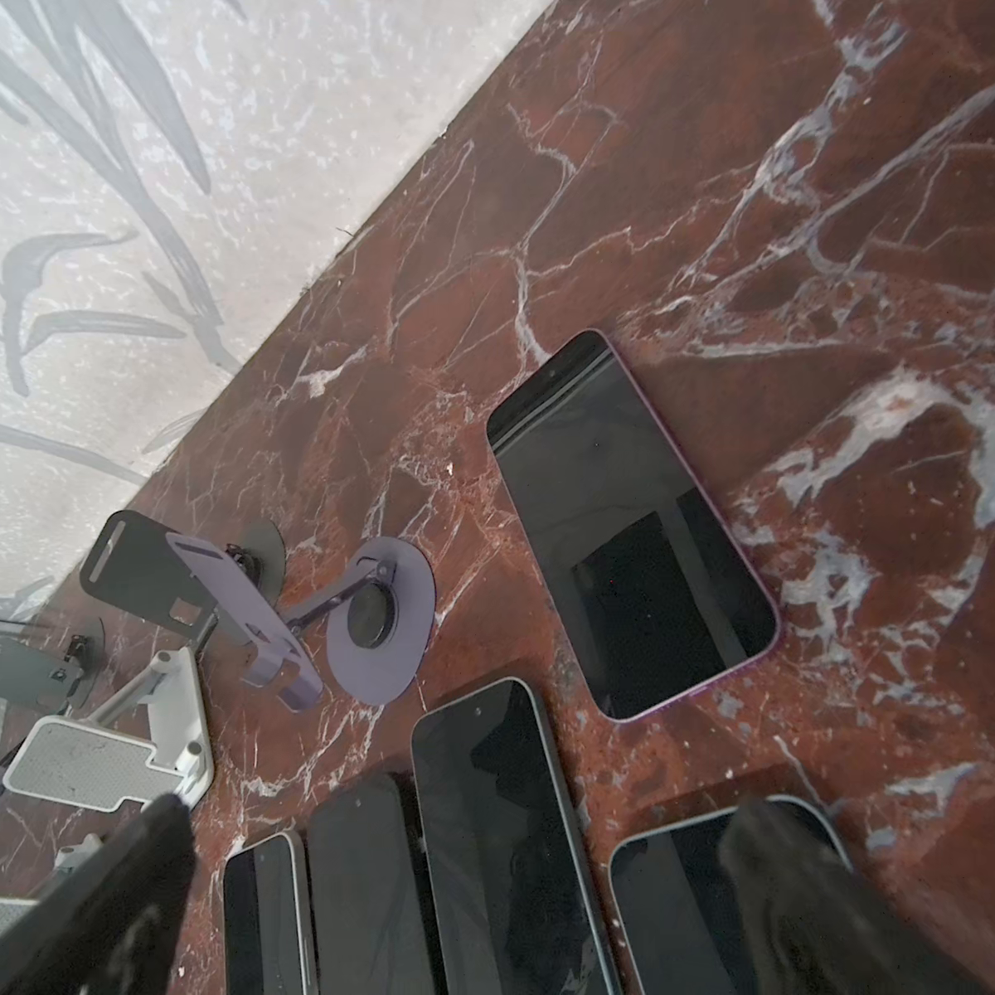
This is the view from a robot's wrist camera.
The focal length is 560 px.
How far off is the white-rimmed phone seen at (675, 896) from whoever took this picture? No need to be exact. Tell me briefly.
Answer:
Close to 176 mm.
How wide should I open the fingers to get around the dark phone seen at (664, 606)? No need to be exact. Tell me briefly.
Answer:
Maybe 70 mm.
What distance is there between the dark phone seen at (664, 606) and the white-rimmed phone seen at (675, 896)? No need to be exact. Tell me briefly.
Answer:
Approximately 85 mm.
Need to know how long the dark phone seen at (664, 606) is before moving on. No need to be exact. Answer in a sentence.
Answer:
It's about 144 mm long.
